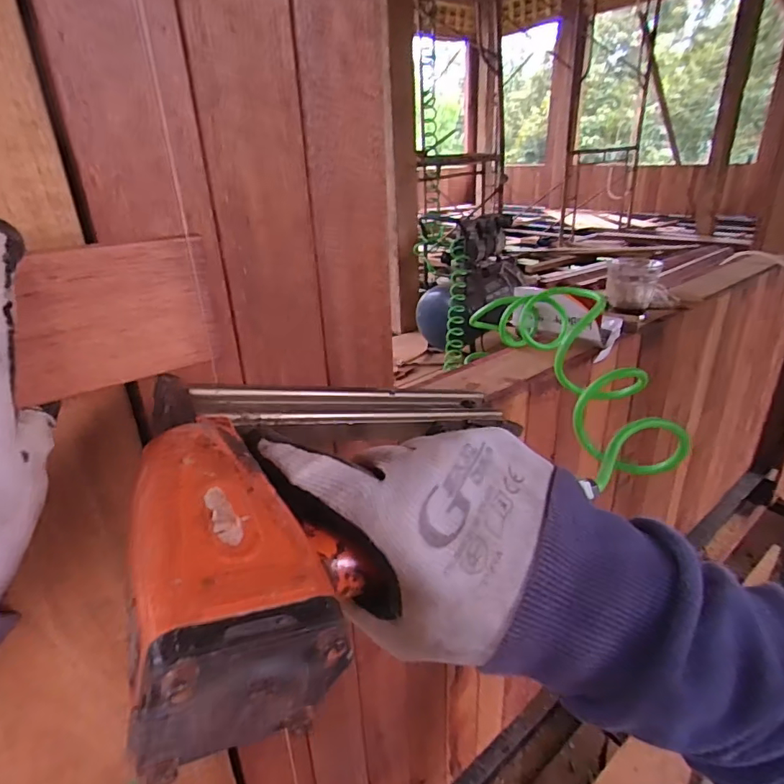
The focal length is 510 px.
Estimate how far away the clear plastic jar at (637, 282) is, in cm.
78.2
